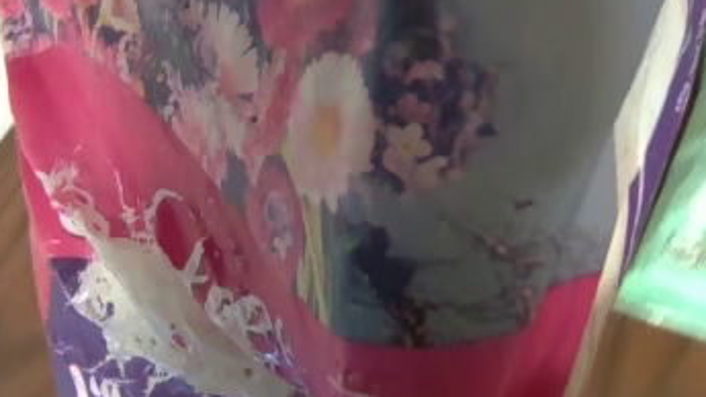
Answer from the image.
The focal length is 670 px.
From the lens, the spot at (647,256) is about 24.0 cm away.
The spot at (682,393) is at a depth of 23.9 cm.
The scene depth at the spot at (398,228) is 6.4 cm.
The spot at (359,336) appears at a camera distance of 6.6 cm.
The depth of the spot at (694,332) is 24.2 cm.
The spot at (498,389) appears at a camera distance of 6.4 cm.
